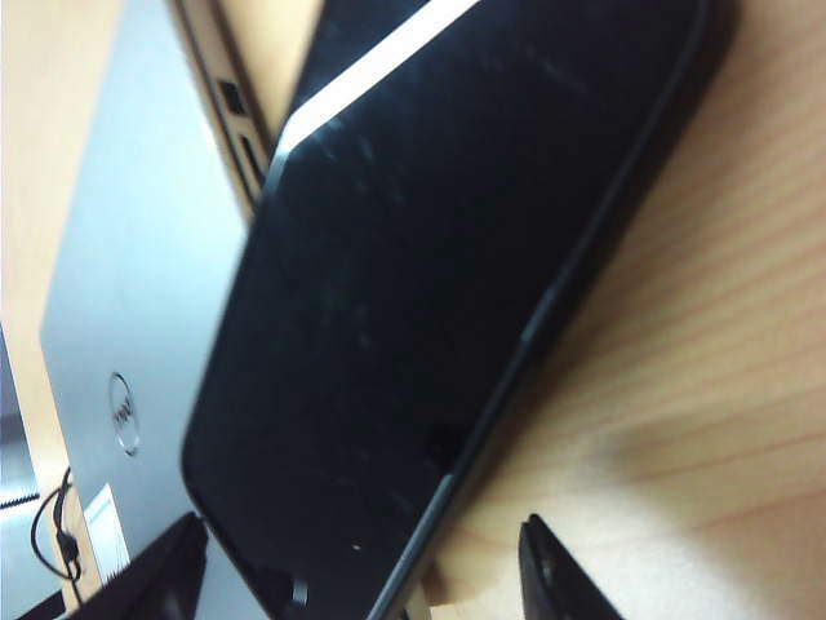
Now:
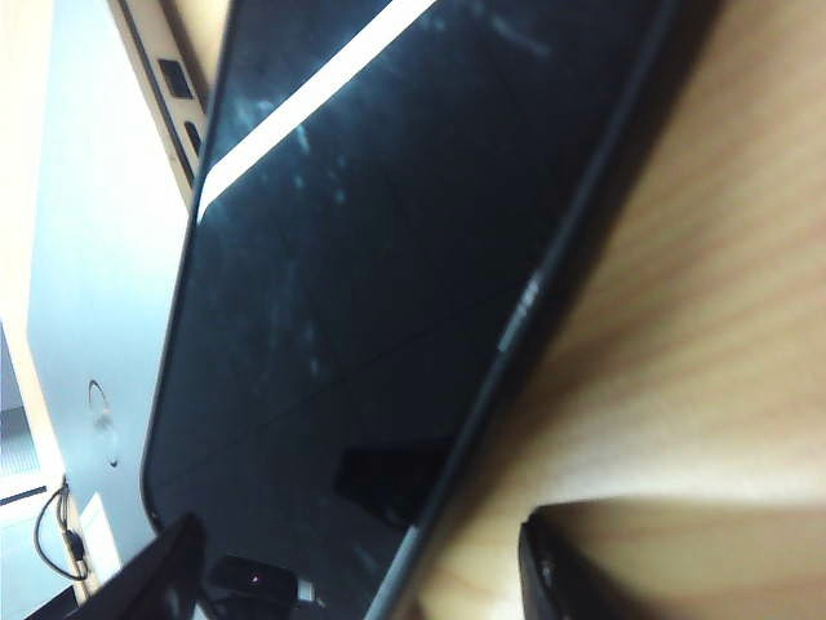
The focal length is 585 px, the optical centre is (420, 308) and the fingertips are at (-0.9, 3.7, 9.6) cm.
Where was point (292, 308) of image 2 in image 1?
[345, 291]
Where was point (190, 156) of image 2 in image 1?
[243, 165]
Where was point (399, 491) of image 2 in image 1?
[437, 442]
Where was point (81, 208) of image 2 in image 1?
[123, 211]
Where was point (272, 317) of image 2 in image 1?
[326, 300]
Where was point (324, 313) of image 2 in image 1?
[373, 299]
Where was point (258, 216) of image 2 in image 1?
[319, 214]
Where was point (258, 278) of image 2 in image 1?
[315, 268]
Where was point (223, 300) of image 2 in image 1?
[281, 287]
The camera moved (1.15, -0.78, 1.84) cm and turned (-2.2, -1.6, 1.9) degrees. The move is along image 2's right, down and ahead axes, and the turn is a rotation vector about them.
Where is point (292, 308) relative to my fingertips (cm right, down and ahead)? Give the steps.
In image 1: (345, 291)
Lens distortion: small
Corrected for the turn = (345, 291) rotated by (2.2, 1.6, -1.9) degrees = (361, 271)
Shift in x = 361 - 292 = 69 px
Pixels from centre = 361 - 420 = -59 px
Depth = (focal length * move right - pixels from centre * move ahead) / shift = (585 * 1.15 - (-59) * 1.84) / 69 = (672.75 - (-108.56)) / 69 = 781.31 / 69 = 11.3 cm
Right of the camera = (x - centre x) * depth / focal length = (292 - 420) * 11.3 / 585 = -2.5 cm
Down from the camera = (y - centre y) * depth / focal length = (308 - 308) * 11.3 / 585 = 0.0 cm
Offset = (right, down, depth) - fingertips = (-2.5, 0.0, 11.3) - (-0.9, 3.7, 9.6) = (-1.6, -3.7, 1.7) cm
Between the fingers? no
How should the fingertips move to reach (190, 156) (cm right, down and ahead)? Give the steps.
In image 1: (243, 165)
Lens distortion: small
Corrected for the turn = (243, 165) rotated by (2.2, 1.6, -1.9) degrees = (254, 148)
Shift in x = 254 - 190 = 64 px
Pixels from centre = 254 - 420 = -166 px
Depth = (focal length * move right - pixels from centre * move ahead) / shift = (585 * 1.15 - (-166) * 1.84) / 64 = (672.75 - (-305.44)) / 64 = 978.19 / 64 = 15.3 cm
Right of the camera = (x - centre x) * depth / focal length = (190 - 420) * 15.3 / 585 = -6.0 cm
Down from the camera = (y - centre y) * depth / focal length = (156 - 308) * 15.3 / 585 = -4.0 cm
Offset = (right, down, depth) - fingertips = (-6.0, -4.0, 15.3) - (-0.9, 3.7, 9.6) = (-5.1, -7.7, 5.7) cm
Between the fingers? no
